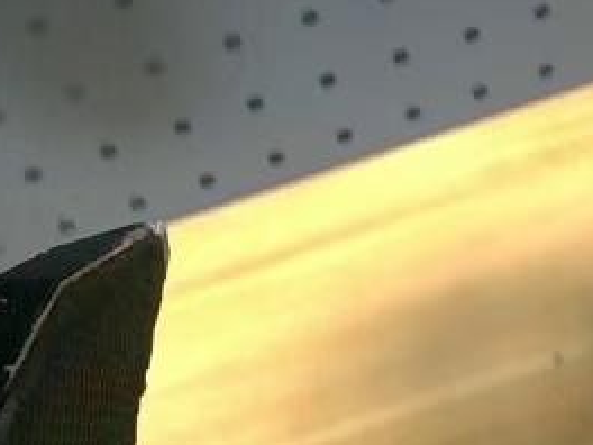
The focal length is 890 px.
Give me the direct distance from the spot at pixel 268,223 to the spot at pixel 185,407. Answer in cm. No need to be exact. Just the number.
7
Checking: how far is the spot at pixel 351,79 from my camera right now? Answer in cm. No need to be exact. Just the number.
29
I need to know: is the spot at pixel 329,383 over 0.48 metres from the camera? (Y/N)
N.
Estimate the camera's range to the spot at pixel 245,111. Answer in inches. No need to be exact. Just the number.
11
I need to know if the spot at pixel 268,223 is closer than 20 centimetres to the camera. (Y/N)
N.
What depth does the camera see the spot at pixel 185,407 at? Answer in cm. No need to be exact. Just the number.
25
